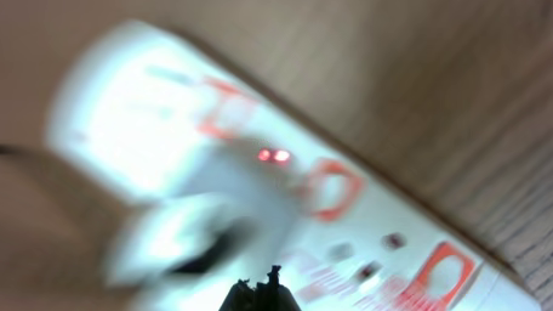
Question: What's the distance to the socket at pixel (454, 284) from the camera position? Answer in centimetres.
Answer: 15.2 cm

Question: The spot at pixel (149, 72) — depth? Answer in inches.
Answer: 6.1 in

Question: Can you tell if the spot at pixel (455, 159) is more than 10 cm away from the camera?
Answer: yes

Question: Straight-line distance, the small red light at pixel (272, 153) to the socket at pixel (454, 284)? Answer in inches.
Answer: 3.4 in

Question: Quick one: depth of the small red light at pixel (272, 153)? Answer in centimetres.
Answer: 15.4 cm

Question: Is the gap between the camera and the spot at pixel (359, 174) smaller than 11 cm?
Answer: no

